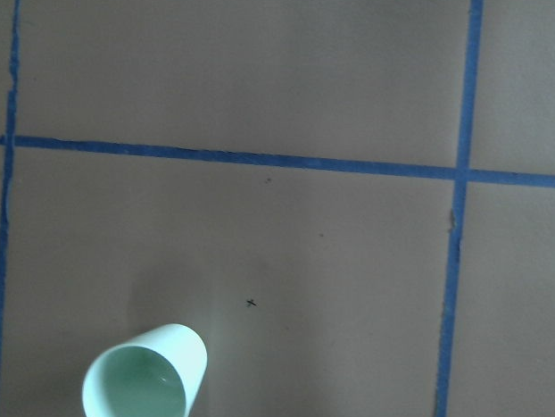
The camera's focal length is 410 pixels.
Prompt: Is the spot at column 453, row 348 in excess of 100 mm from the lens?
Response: yes

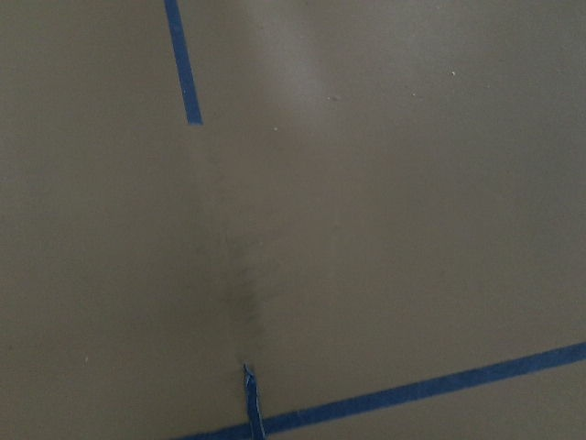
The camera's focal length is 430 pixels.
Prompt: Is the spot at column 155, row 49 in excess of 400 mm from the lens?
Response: no

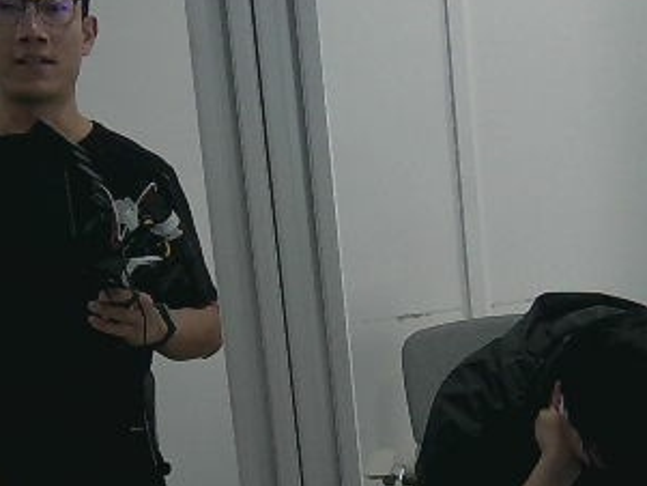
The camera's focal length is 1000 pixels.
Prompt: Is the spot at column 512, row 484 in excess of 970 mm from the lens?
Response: yes

